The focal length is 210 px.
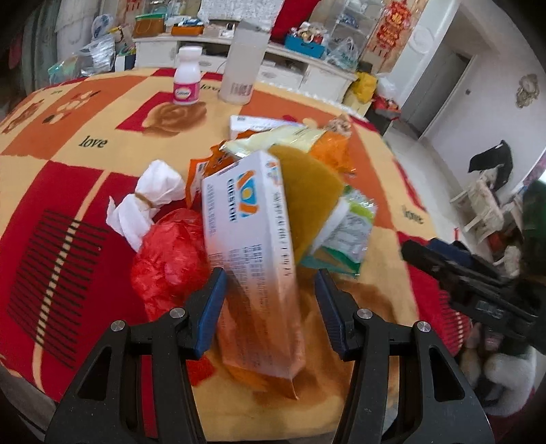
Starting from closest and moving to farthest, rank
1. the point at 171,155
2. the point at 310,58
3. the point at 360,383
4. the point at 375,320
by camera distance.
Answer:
the point at 360,383 < the point at 375,320 < the point at 171,155 < the point at 310,58

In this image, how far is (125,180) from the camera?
19.2 cm

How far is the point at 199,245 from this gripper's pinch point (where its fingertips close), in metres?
0.051

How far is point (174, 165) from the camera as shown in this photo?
0.223 m

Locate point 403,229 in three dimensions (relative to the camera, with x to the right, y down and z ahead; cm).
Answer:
(20.5, 0.9, 27.7)

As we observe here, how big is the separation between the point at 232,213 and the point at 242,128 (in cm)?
19.3

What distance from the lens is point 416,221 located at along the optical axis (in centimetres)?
30.3

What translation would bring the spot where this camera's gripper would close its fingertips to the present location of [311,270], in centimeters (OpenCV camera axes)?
(3.8, 0.9, 5.8)

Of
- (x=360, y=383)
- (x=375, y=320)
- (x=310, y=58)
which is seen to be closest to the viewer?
(x=360, y=383)

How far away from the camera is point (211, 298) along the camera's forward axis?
0.089m

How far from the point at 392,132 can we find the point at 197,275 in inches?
116.01

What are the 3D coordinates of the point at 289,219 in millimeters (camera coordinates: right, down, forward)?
(13, -3, 144)

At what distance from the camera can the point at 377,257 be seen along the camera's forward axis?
0.751 ft

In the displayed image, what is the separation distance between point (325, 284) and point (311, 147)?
11.8 cm

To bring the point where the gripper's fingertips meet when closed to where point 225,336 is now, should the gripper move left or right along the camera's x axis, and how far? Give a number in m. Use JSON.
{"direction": "left", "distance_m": 0.029}

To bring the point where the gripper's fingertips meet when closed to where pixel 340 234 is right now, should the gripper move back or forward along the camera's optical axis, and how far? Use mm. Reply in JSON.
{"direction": "forward", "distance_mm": 56}

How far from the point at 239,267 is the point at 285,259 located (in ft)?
0.087

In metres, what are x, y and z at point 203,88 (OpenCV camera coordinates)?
(-0.141, -0.284, 0.361)

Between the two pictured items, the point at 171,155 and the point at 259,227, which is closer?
the point at 259,227

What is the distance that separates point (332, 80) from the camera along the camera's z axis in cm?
140.7

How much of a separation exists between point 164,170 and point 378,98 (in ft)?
6.712

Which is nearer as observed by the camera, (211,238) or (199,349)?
(199,349)

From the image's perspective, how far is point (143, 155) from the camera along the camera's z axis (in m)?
0.219

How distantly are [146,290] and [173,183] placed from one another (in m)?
0.104

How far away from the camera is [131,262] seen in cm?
14.9

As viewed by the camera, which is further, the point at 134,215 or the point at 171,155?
the point at 171,155

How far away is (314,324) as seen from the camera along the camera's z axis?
0.164m
